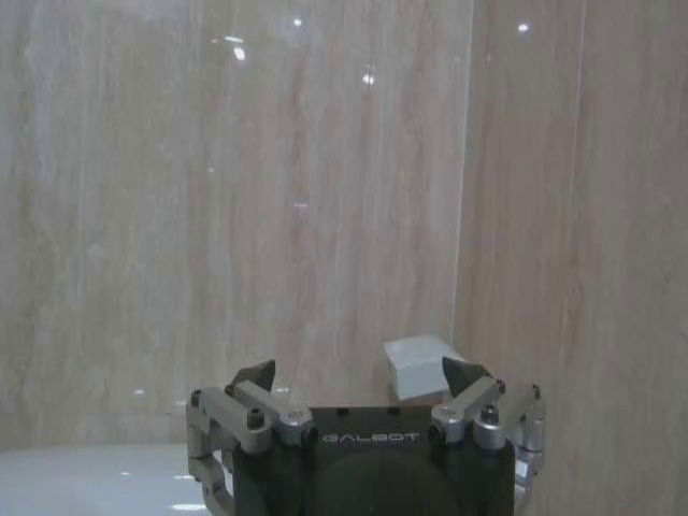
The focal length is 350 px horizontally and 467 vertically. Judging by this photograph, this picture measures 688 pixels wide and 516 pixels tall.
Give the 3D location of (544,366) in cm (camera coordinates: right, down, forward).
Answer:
(23.7, 9.1, 42.3)

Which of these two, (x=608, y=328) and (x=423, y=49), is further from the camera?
(x=423, y=49)

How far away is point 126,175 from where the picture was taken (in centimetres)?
49.8

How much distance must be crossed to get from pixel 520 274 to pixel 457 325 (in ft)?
0.381

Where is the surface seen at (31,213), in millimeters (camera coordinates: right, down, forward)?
(-435, -54, 476)

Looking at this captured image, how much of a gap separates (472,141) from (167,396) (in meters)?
0.548

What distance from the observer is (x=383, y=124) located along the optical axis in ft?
1.824

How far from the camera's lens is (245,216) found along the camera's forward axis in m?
0.518

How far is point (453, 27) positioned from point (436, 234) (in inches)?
10.39

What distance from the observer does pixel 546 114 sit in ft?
1.451

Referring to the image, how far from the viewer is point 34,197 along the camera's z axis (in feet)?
1.568

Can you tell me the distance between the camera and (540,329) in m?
0.436

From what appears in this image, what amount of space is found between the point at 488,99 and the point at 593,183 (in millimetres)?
253

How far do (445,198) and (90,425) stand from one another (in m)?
0.568

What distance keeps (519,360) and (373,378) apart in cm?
20.4

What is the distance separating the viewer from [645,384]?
0.996 feet

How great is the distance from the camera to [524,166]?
0.483 metres

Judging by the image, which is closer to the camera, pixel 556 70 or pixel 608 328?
pixel 608 328

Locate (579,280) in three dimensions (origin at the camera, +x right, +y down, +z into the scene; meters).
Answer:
(0.251, 0.012, 0.379)

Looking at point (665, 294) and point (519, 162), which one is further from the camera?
point (519, 162)

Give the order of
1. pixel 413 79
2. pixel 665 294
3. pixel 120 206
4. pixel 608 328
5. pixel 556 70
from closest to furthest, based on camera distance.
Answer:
pixel 665 294 → pixel 608 328 → pixel 556 70 → pixel 120 206 → pixel 413 79

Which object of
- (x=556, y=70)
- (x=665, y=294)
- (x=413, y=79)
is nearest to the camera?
(x=665, y=294)

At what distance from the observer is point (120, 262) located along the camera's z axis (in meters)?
0.489
